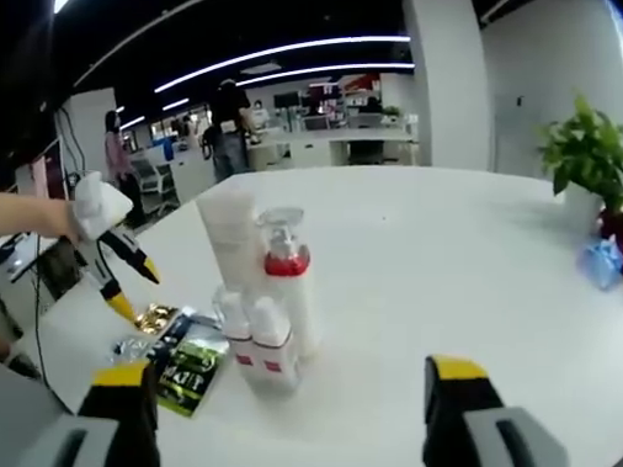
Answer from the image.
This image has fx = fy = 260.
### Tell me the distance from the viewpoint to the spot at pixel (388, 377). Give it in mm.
Somewhere near 231 millimetres.

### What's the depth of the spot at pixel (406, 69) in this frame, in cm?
438.9 centimetres.

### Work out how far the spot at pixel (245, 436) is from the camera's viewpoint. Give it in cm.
About 18.0 centimetres from the camera.

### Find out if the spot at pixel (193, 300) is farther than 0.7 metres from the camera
No.

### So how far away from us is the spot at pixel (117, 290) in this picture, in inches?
It's 10.5 inches away.

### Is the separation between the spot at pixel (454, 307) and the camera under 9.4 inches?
No.

